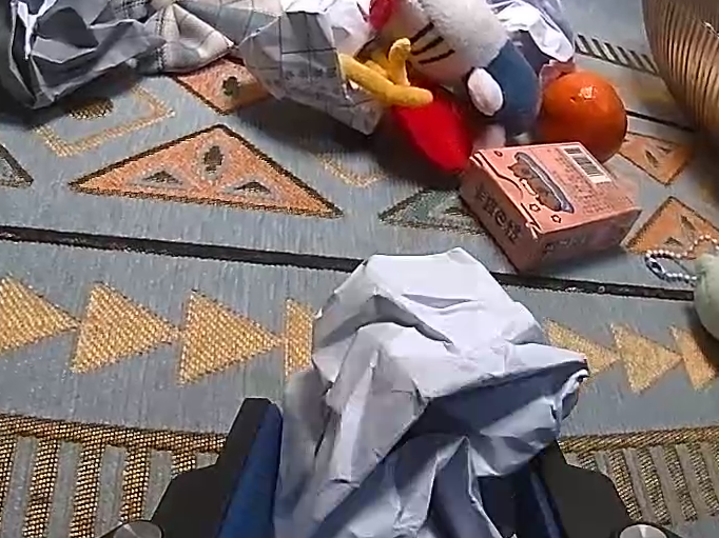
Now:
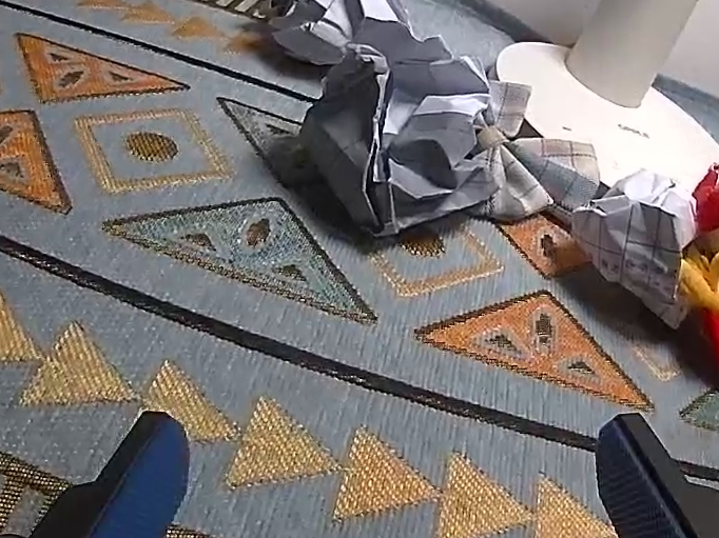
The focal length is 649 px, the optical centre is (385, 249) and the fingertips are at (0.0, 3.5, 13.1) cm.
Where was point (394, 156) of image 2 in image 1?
[37, 32]
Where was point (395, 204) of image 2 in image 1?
[43, 74]
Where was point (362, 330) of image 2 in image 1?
[18, 192]
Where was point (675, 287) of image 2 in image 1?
[343, 87]
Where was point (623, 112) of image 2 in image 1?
out of view
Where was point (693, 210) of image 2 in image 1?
[363, 12]
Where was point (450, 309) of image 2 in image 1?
[109, 157]
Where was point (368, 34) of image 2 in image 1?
out of view
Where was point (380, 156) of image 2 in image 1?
[23, 35]
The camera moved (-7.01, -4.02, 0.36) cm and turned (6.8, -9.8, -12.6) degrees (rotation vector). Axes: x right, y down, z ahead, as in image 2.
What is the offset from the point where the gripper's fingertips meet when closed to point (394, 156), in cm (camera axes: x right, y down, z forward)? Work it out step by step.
Same point in image 1: (37, 32)
Lens distortion: too large to triangulate
Depth ≈ 21.2 cm
Right of the camera = (x - centre x) * depth / focal length = (394 - 385) * 21.2 / 649 = 0.3 cm
Down from the camera = (y - centre y) * depth / focal length = (156 - 249) * 21.2 / 649 = -3.0 cm
From the fingertips = (right, down, depth) - fingertips = (0.3, -3.0, 21.2) - (0.0, 3.5, 13.1) = (0.3, -6.5, 8.1) cm
Between the fingers? no
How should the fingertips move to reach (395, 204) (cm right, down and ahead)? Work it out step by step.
Same point in image 1: (43, 74)
Lens distortion: too large to triangulate
Depth ≈ 21.0 cm
Right of the camera = (x - centre x) * depth / focal length = (395 - 385) * 21.0 / 649 = 0.3 cm
Down from the camera = (y - centre y) * depth / focal length = (204 - 249) * 21.0 / 649 = -1.5 cm
From the fingertips = (right, down, depth) - fingertips = (0.3, -1.5, 21.0) - (0.0, 3.5, 13.1) = (0.3, -5.0, 7.9) cm
Between the fingers? no
